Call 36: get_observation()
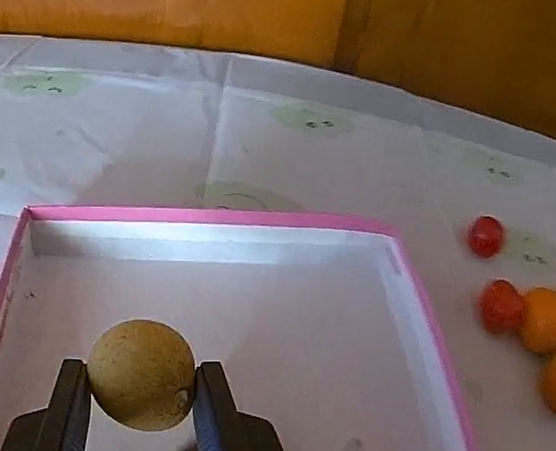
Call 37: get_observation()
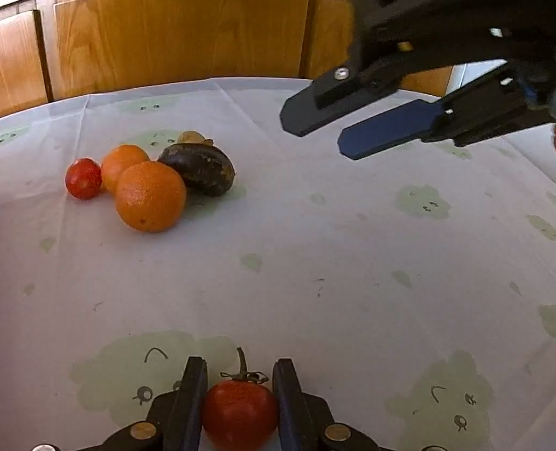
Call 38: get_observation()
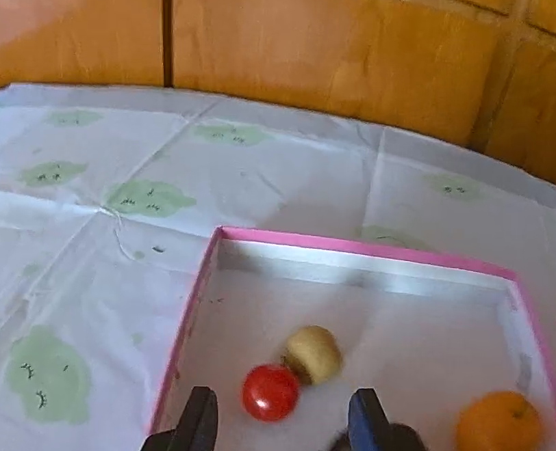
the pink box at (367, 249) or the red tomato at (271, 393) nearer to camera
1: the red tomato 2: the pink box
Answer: 1: the red tomato
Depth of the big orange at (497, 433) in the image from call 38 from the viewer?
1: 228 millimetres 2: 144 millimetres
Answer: 2: 144 millimetres
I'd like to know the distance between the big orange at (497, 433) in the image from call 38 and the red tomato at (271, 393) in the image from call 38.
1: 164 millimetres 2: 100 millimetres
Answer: 2: 100 millimetres
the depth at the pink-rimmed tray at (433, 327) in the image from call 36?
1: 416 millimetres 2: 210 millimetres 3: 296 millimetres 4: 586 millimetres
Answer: 2: 210 millimetres
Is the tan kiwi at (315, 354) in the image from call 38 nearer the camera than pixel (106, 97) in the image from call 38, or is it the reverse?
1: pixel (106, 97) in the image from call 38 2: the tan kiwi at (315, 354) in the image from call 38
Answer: 2: the tan kiwi at (315, 354) in the image from call 38
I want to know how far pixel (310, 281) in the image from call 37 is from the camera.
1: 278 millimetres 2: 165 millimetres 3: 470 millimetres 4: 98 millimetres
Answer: 2: 165 millimetres
